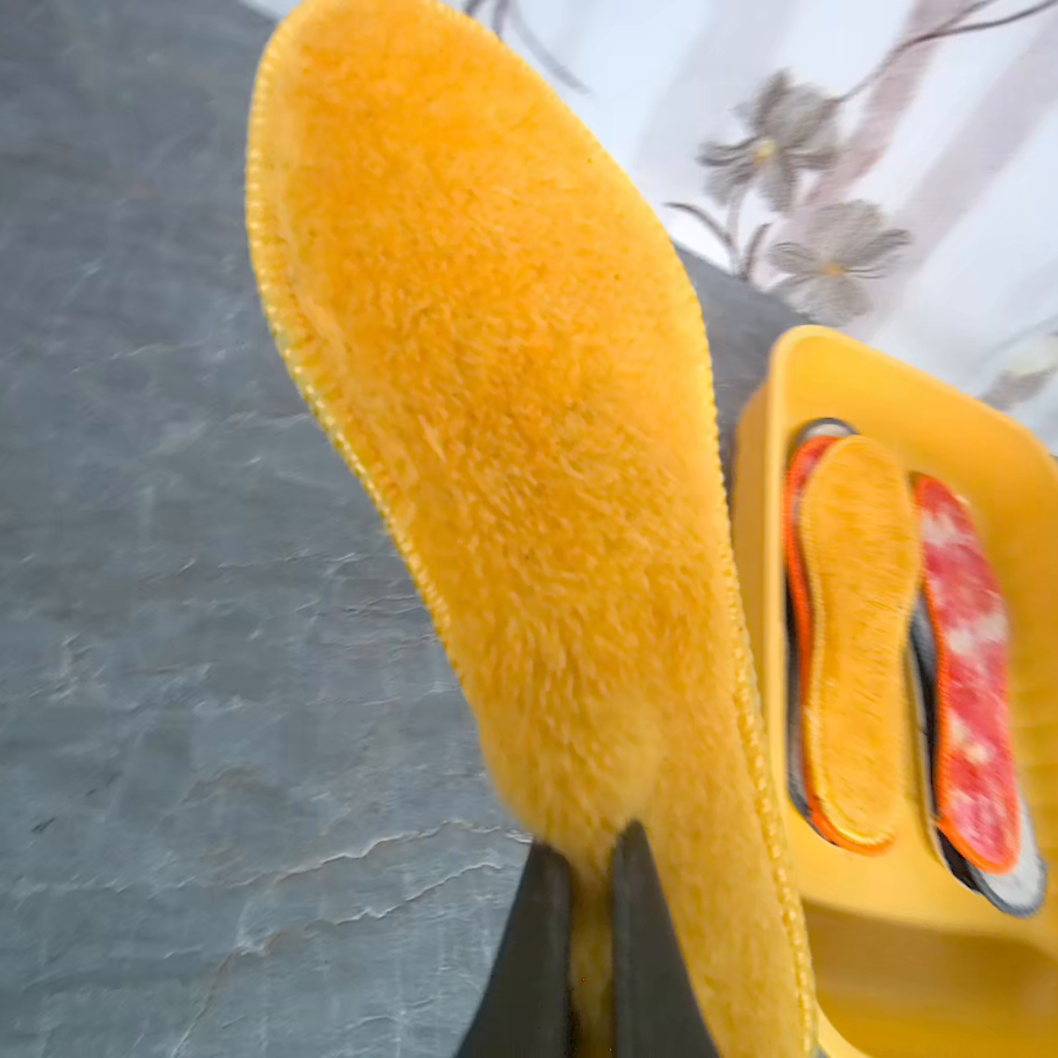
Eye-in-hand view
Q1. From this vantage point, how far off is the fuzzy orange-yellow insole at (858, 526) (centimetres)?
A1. 34.9

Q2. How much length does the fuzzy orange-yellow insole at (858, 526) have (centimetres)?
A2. 22.7

